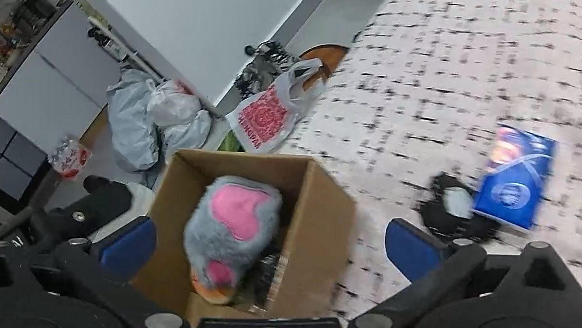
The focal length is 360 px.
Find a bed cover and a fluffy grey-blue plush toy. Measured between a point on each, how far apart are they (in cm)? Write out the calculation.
Bed cover: pixel (513, 16), depth ≈ 31.1 cm
Fluffy grey-blue plush toy: pixel (234, 221), depth ≈ 27.8 cm
Gap across the image ≈ 35.6 cm
Depth gap = 31.1 - 27.8 = 3.3 cm
Total distance = √(gap across the image² + depth gap²) = √(35.6² + 3.3²) = 35.8 cm
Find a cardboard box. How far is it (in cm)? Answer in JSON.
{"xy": [316, 210], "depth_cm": 24.5}
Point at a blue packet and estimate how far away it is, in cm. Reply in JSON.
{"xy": [518, 167], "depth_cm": 21.6}
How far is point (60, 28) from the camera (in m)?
1.955
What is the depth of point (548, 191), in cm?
20.7
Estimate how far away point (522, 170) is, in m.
0.213
